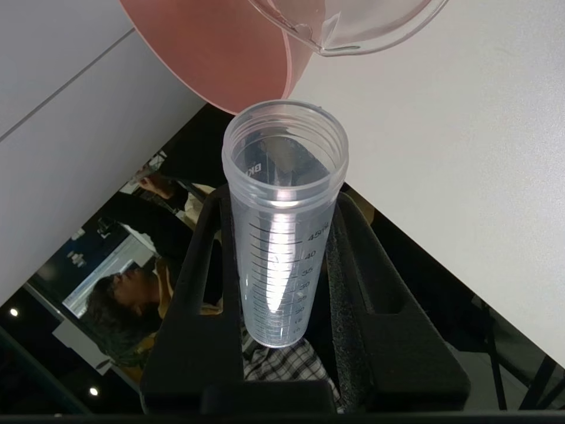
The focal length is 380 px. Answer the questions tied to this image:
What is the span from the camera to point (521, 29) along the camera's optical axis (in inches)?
7.43

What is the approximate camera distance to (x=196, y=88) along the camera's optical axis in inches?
10.74

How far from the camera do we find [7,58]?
290mm

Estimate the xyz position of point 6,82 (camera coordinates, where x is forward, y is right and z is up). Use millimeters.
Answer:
(306, -240, 113)

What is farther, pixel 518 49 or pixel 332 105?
pixel 332 105

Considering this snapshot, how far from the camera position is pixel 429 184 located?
0.324 m

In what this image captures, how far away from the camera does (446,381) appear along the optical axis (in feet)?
0.221

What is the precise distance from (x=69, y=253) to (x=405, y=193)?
250.9 cm

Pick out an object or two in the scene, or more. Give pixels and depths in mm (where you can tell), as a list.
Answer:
- pink bowl (217, 52): 274 mm
- clear graduated test tube (282, 247)

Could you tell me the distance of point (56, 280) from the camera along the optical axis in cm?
235.2

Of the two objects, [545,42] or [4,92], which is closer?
[545,42]

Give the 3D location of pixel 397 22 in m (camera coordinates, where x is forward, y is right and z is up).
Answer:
(0.227, 0.067, 0.111)

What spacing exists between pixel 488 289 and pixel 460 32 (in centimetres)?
27.0

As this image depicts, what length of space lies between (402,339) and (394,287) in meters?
0.015

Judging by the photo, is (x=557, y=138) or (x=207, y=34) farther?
(x=207, y=34)

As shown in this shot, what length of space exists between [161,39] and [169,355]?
0.255 metres

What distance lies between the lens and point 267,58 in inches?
10.35

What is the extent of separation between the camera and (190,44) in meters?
0.271
